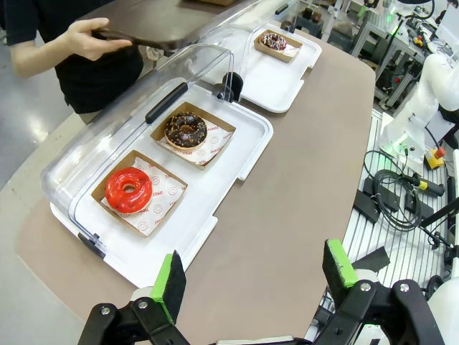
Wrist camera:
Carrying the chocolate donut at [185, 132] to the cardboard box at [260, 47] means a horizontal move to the right in the frame.
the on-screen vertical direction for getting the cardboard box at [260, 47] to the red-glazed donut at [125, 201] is down
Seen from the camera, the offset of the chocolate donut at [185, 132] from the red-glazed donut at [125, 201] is 9.4 centimeters to the right, 13.8 centimeters up and 10.4 centimeters forward.
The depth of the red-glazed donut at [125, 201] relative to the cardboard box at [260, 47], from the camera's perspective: closer.
